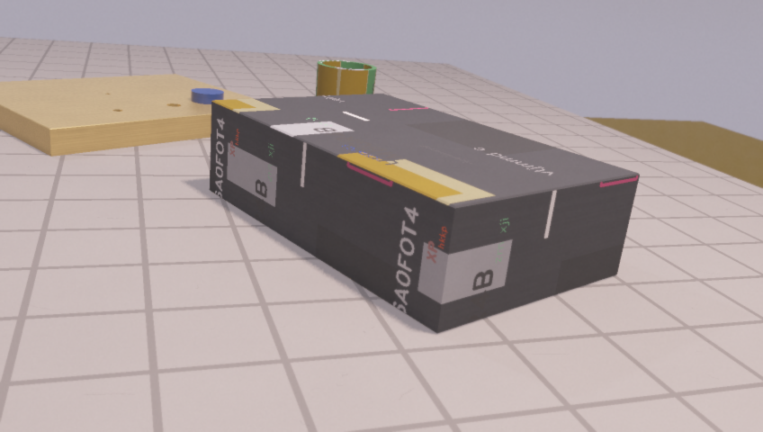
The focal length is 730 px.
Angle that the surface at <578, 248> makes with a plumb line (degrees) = 0
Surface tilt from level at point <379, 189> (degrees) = 90
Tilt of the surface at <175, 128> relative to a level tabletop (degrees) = 90
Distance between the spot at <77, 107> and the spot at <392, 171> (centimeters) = 33.6
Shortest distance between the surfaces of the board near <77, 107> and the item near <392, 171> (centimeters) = 11.5
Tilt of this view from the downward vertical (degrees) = 71
